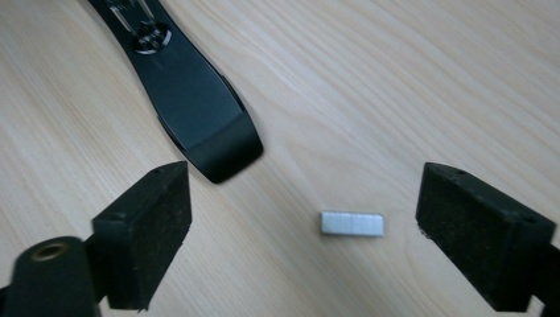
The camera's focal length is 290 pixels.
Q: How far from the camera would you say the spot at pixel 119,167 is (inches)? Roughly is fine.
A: Estimated at 7 inches.
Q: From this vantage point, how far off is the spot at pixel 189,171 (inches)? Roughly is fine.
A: Close to 7 inches.
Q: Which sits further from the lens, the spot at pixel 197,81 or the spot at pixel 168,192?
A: The spot at pixel 197,81 is deeper.
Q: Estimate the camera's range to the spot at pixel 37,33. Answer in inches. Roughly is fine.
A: Estimated at 8 inches.
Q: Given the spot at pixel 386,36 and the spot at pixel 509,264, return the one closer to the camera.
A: the spot at pixel 509,264
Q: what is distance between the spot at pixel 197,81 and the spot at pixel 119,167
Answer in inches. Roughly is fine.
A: About 3 inches.
